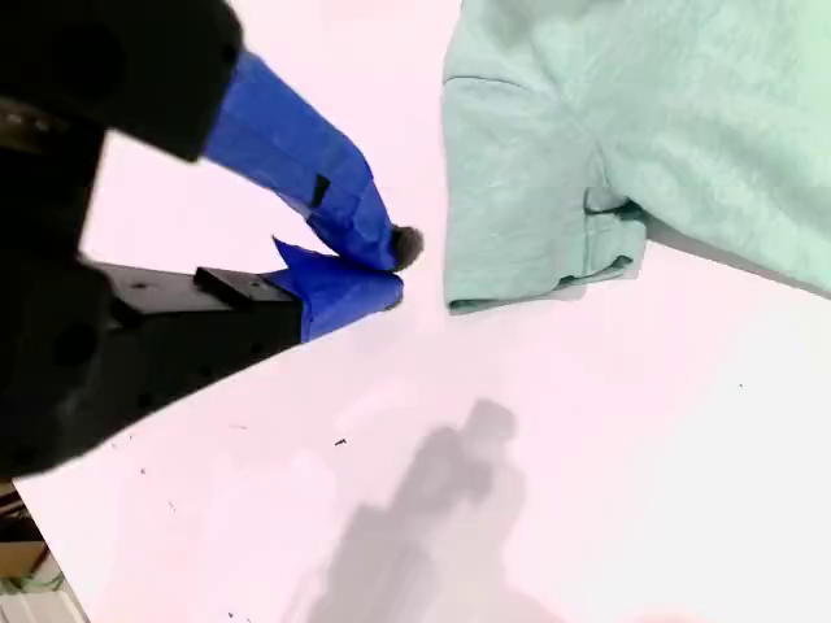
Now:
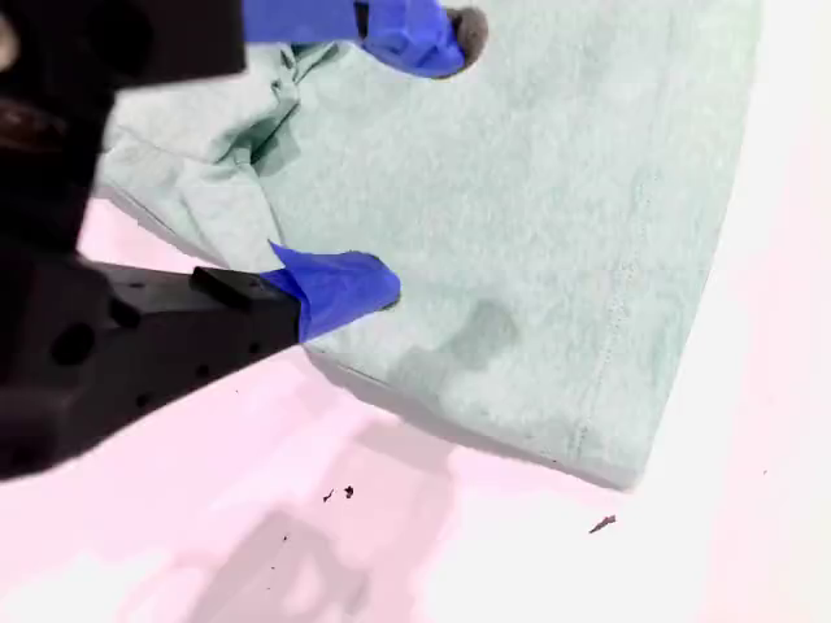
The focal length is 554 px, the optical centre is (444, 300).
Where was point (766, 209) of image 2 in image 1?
out of view
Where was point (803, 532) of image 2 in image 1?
out of view
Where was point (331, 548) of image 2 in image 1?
out of view
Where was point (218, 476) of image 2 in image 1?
[736, 535]
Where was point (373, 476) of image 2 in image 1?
out of view
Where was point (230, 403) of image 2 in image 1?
[745, 435]
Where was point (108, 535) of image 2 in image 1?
[567, 557]
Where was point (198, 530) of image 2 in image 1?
[708, 597]
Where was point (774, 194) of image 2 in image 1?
out of view
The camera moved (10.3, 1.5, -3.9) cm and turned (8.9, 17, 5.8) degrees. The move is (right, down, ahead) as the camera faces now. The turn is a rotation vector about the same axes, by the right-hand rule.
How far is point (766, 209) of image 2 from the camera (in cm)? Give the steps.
Match in image 1: out of view, so can't triangulate
Estimated depth ≈ 15.0 cm
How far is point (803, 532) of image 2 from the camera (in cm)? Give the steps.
Match in image 1: out of view, so can't triangulate
Estimated depth ≈ 12.5 cm
